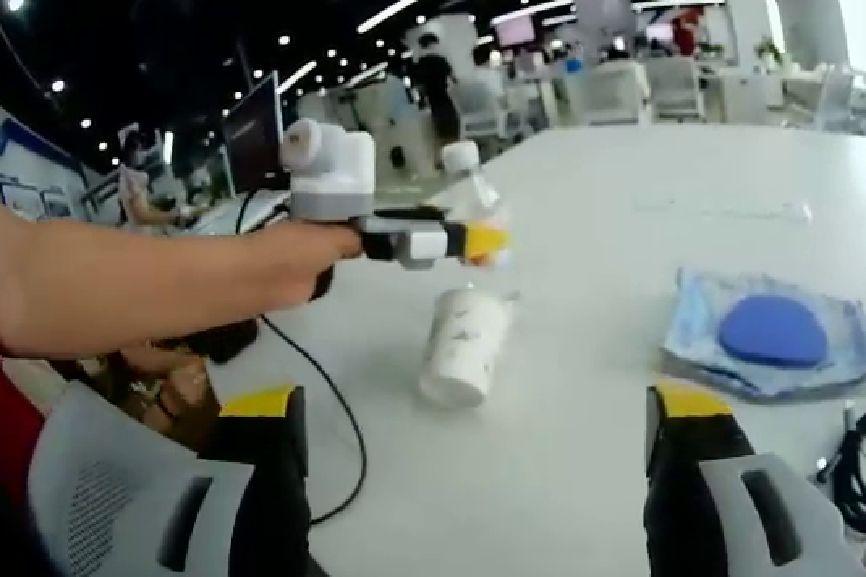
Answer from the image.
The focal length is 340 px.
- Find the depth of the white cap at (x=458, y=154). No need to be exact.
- 30cm
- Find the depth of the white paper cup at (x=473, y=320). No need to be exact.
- 27cm
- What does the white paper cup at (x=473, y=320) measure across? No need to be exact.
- 5cm
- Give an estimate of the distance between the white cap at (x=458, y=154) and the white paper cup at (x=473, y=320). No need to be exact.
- 14cm
